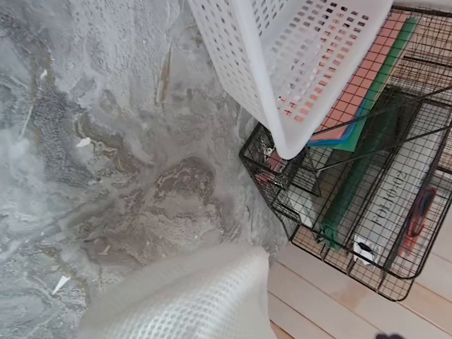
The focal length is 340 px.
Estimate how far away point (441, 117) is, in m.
0.57
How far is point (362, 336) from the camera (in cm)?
71.3
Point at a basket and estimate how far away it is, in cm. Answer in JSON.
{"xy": [360, 204], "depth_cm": 56.2}
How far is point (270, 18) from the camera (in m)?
0.40
